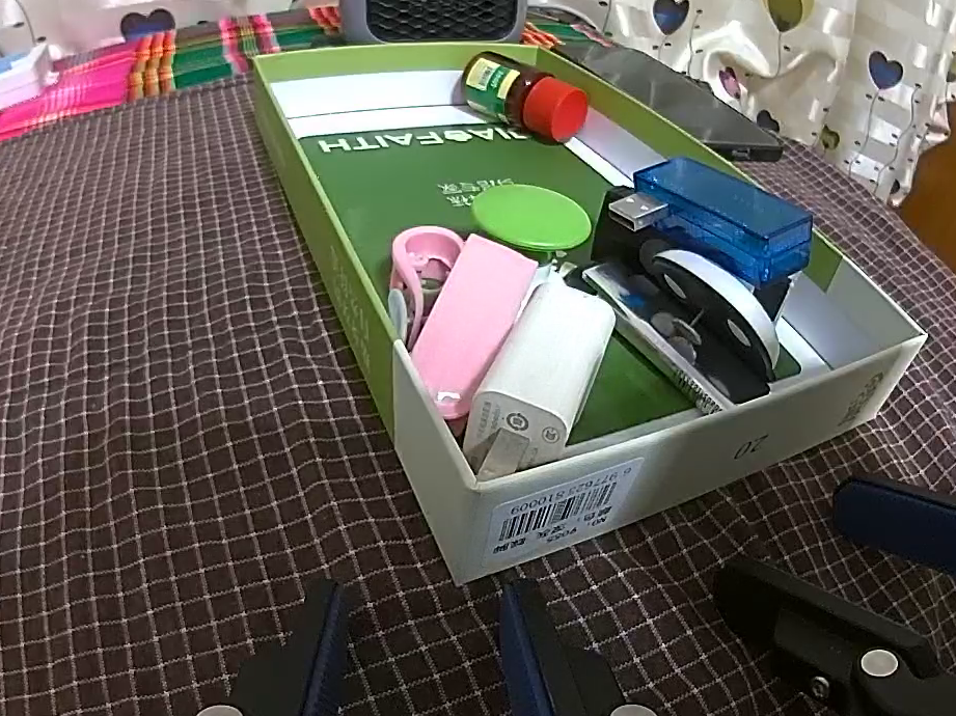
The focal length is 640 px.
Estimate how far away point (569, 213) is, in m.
0.166
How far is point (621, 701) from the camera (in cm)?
8.3
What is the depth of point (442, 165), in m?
0.239
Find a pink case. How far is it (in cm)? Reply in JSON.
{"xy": [481, 299], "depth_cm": 13.5}
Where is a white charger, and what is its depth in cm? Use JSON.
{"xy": [533, 392], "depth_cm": 11.7}
